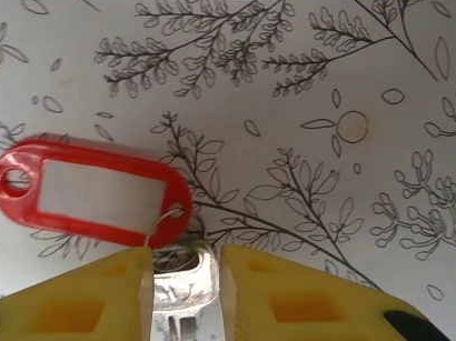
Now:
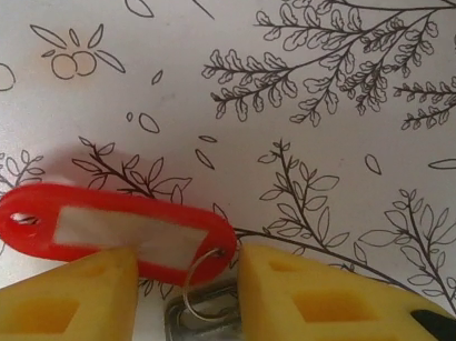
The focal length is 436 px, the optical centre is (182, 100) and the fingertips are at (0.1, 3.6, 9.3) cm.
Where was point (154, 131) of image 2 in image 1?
[57, 111]
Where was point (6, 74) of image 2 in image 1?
out of view
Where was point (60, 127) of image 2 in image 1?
out of view
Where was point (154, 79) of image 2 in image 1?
[53, 66]
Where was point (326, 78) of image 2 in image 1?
[202, 56]
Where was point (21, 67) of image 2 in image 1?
out of view
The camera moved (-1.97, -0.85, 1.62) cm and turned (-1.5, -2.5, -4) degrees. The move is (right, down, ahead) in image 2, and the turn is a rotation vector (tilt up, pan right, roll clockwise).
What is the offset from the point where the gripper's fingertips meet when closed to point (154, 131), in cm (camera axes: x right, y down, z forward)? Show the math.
In image 1: (57, 111)
Lens distortion: small
Without the rotation = (57, 111) rotated by (1.5, 2.5, 4) degrees = (77, 92)
Disparity in x = 77 − 154 = -77 px
Pixels from centre = 77 − 182 = -105 px
Depth = (focal length × move right − pixels from centre × move ahead) / disparity = (436 × (-1.97) − (-105) × 1.62) / (-77) = (-858.92 − (-170.1)) / (-77) = -688.82 / (-77) = 8.9 cm
Right of the camera = (x − centre x) × depth / focal length = (154 − 182) × 8.9 / 436 = -0.6 cm
Down from the camera = (y − centre y) × depth / focal length = (131 − 100) × 8.9 / 436 = 0.6 cm
Offset = (right, down, depth) − fingertips = (-0.6, 0.6, 8.9) − (0.1, 3.6, 9.3) = (-0.7, -3.0, -0.4) cm
If I closed now, would that point be between the fingertips? no
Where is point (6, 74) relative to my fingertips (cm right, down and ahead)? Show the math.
In image 1: out of view, so can't triangulate
Estimated depth ≈ 8.6 cm
Right of the camera = (x − centre x) × depth / focal length = (6 − 182) × 8.6 / 436 = -3.5 cm
Down from the camera = (y − centre y) × depth / focal length = (74 − 100) × 8.6 / 436 = -0.5 cm
Offset = (right, down, depth) − fingertips = (-3.5, -0.5, 8.6) − (0.1, 3.6, 9.3) = (-3.6, -4.1, -0.7) cm
If I closed now, would that point be between the fingertips? no
